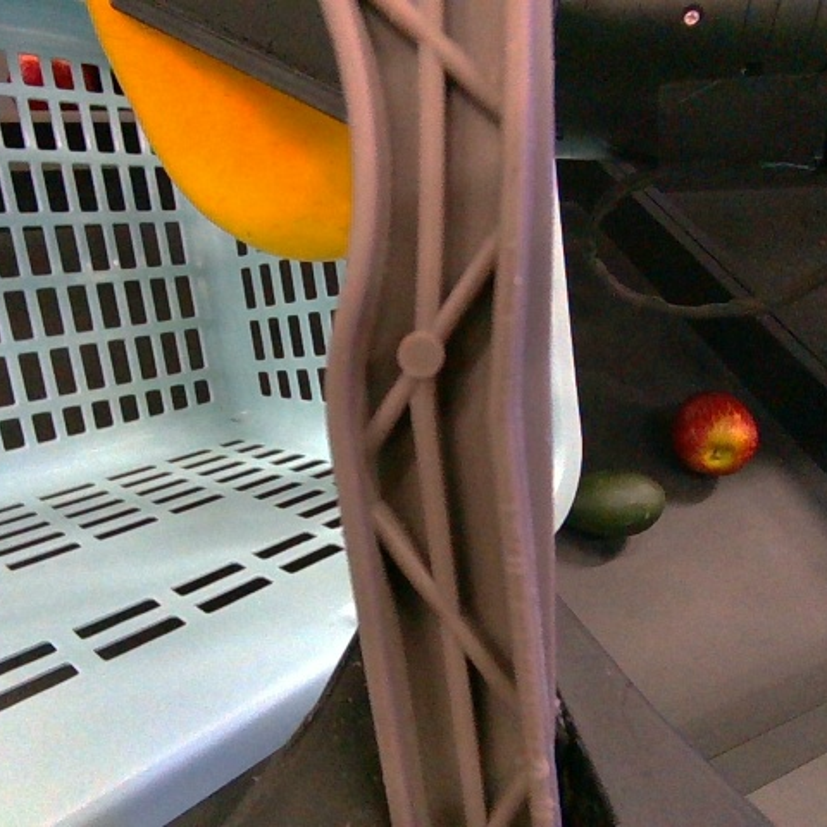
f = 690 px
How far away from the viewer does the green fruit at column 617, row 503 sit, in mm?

608 millimeters from the camera.

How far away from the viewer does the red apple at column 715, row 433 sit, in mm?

679 millimeters from the camera.

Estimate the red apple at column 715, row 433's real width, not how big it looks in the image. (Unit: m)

Just about 0.082 meters.

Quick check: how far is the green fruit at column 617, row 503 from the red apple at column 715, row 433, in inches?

I get 6.1 inches.

